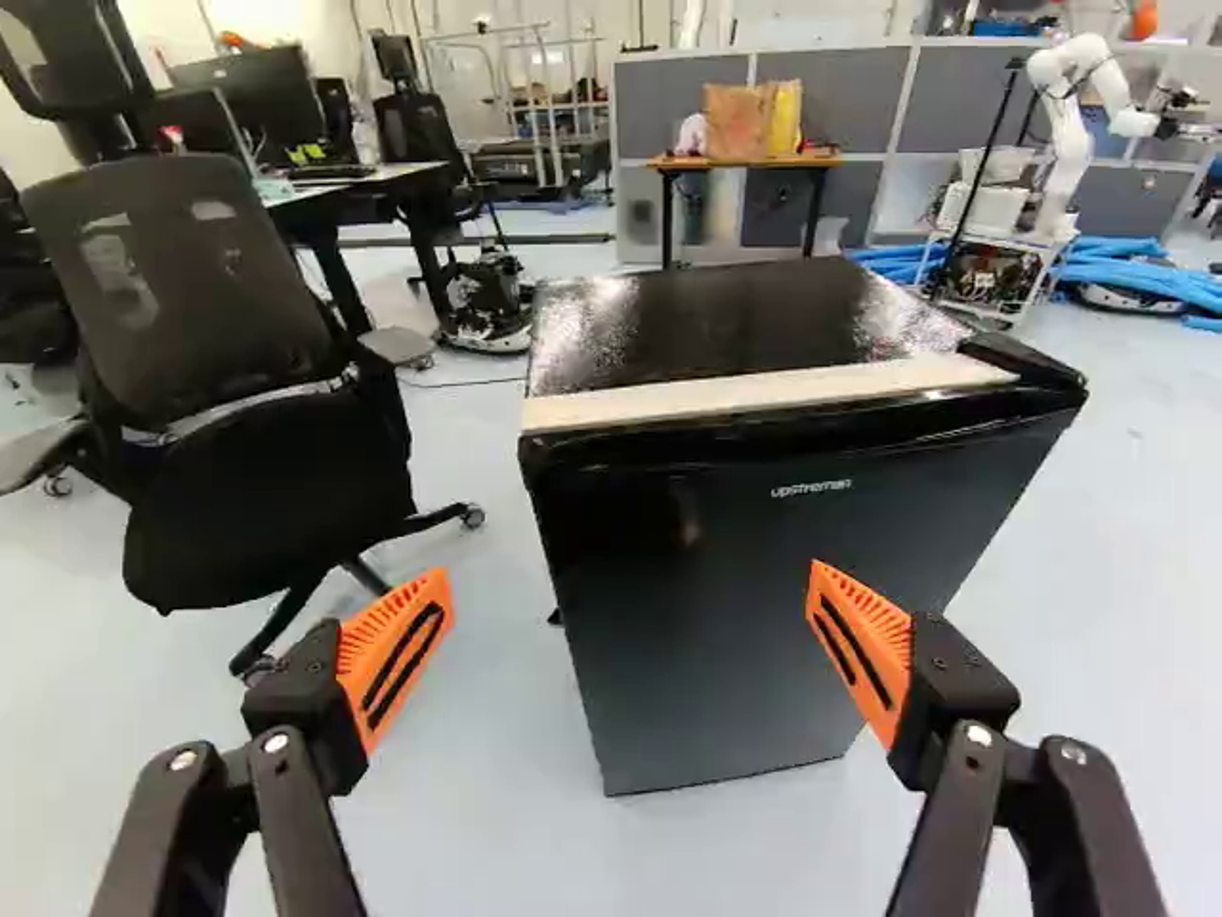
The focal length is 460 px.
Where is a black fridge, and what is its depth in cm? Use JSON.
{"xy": [736, 425], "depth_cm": 35.5}
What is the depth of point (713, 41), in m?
2.77
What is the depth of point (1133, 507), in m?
1.34
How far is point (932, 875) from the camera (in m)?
0.08
